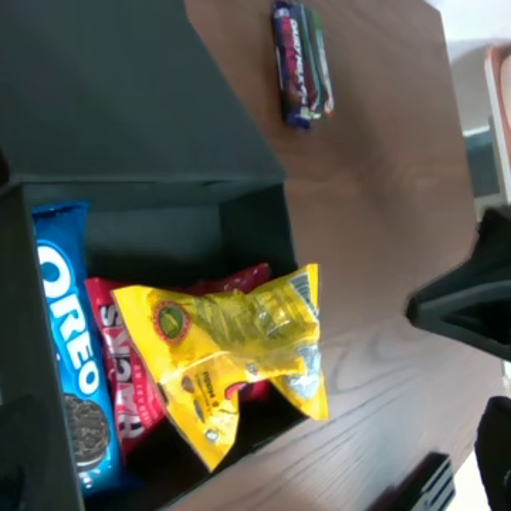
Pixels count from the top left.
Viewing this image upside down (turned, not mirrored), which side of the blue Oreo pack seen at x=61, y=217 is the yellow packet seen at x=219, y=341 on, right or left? left
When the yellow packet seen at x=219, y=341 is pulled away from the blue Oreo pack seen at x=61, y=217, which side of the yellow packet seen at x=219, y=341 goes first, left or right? right
